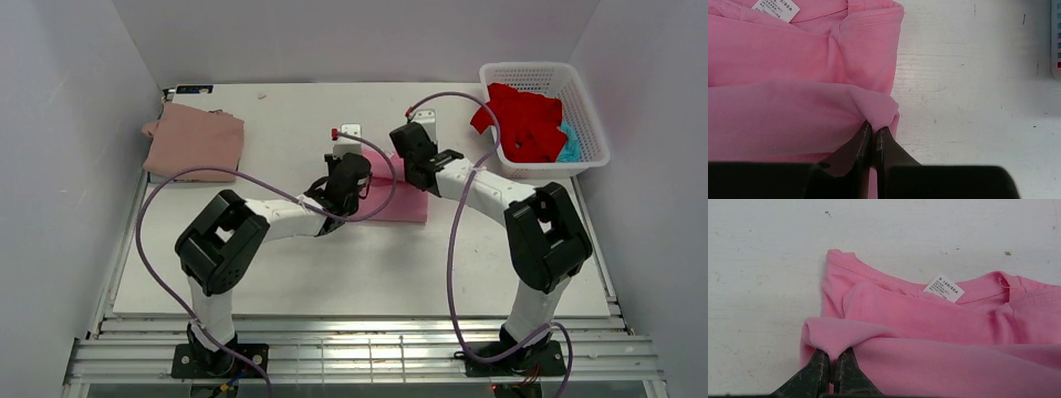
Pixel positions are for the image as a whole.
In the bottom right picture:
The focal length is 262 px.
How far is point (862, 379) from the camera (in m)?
0.094
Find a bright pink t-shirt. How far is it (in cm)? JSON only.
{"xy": [938, 353], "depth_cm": 15.4}
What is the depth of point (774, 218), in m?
0.296
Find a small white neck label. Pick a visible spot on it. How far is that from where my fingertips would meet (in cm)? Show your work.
Where the fingertips would meet: at (837, 351), depth ≈ 14.9 cm
Small white neck label: at (944, 288), depth ≈ 26.1 cm
Ahead = object depth - fingertip depth = 26.1 - 14.9 = 11.2 cm
Right of the fingertips ≈ 10.3 cm
Down from the fingertips ≈ -5.1 cm
Total distance = sqrt(ahead^2 + right^2 + down^2) = sqrt(11.2^2 + 10.3^2 + (-5.1)^2) = 16.0 cm
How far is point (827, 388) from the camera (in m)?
0.092
